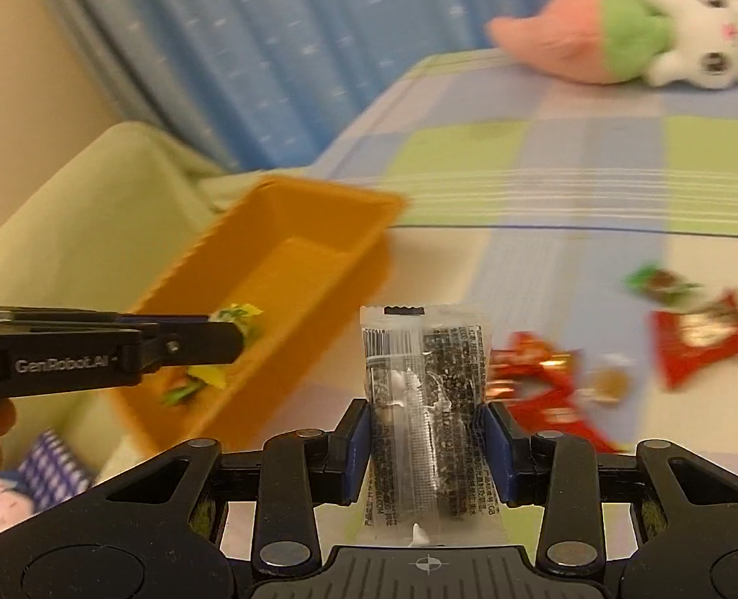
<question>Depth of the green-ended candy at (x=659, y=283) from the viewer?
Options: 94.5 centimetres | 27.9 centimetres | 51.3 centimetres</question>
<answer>27.9 centimetres</answer>
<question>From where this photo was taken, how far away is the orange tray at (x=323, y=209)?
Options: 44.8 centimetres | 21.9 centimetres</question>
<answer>44.8 centimetres</answer>
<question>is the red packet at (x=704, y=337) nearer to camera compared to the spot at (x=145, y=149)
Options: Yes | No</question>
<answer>Yes</answer>
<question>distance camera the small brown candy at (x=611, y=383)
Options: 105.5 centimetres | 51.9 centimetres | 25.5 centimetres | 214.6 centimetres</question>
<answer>25.5 centimetres</answer>
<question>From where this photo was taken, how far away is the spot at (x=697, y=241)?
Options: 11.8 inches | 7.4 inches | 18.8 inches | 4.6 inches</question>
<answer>11.8 inches</answer>
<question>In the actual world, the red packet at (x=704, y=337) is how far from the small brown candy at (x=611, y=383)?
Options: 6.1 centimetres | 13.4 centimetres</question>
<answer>6.1 centimetres</answer>
